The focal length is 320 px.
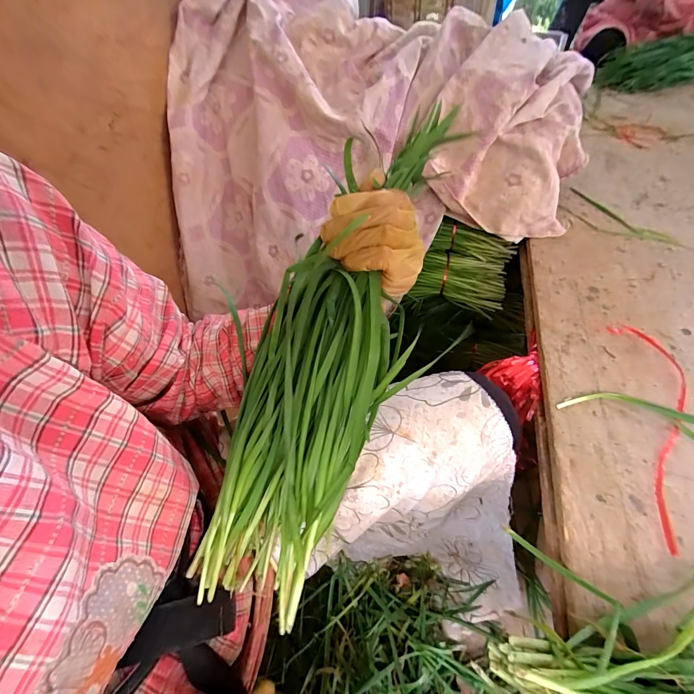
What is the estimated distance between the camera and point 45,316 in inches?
6.85

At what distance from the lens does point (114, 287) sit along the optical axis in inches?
8.21

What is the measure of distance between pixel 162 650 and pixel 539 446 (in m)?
0.398

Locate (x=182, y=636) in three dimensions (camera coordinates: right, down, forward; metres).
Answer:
(-0.124, 0.217, 0.235)

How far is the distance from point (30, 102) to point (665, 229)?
979 mm

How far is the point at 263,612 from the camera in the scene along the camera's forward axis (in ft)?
0.974

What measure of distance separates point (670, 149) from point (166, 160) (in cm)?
108.1

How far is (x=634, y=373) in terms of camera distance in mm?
403

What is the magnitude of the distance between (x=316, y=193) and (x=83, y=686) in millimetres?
610

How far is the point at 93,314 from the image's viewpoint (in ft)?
0.664

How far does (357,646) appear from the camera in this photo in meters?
0.501

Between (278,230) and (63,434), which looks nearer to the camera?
(63,434)

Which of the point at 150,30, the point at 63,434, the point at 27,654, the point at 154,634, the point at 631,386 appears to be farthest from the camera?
the point at 150,30

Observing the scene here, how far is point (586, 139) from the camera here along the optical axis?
0.781m

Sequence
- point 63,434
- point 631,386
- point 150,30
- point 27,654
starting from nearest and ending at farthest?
point 27,654 < point 63,434 < point 631,386 < point 150,30

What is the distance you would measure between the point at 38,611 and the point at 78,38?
0.672m

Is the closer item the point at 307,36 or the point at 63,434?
the point at 63,434

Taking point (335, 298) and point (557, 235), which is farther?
point (557, 235)

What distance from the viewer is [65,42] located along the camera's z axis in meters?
0.442

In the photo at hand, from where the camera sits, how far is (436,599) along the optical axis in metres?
0.567

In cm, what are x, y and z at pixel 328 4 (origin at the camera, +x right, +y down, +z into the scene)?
(-3.4, -60.6, 58.9)

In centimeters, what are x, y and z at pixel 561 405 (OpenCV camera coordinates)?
(24.5, 6.8, 37.6)

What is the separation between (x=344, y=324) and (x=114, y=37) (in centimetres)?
61.4
